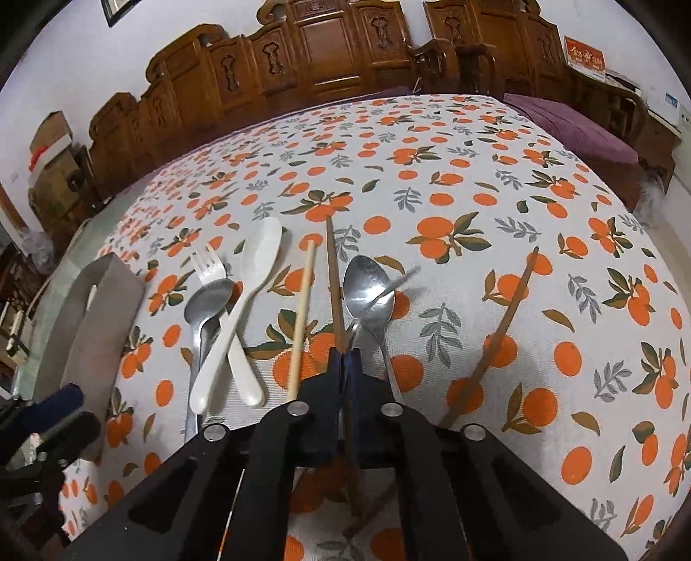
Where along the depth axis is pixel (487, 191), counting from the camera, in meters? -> 0.200 m
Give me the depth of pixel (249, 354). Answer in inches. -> 6.1 in
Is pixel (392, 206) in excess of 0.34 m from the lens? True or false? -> False
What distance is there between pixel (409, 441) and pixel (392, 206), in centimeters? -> 18.6 cm
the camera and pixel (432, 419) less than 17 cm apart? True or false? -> True
